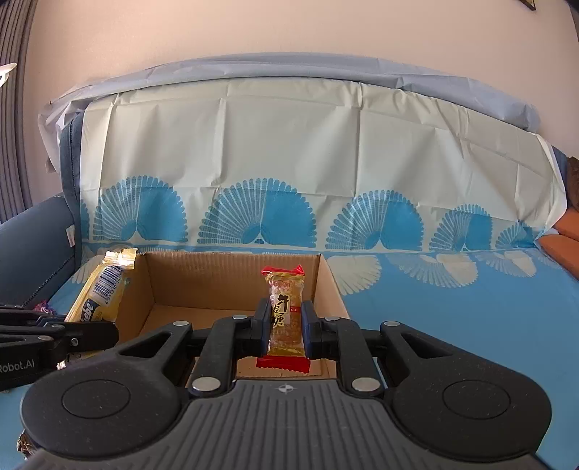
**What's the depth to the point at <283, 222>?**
From where the picture was taken, the point at <283, 222> is about 62.6 centimetres away.

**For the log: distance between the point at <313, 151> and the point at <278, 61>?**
Measured point to point, the point at <313, 151> and the point at <278, 61> are 27.6 centimetres apart.

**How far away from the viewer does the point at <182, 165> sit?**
From the viewpoint of this photo, the point at <182, 165> is 57.7 centimetres away.

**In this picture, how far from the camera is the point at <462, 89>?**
From the viewpoint of this photo, the point at <462, 89> is 62.4 centimetres away.

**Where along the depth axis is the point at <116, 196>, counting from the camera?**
The depth of the point at <116, 196> is 55.0 centimetres.

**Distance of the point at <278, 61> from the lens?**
Measured from the camera, the point at <278, 61> is 59.1 centimetres away.

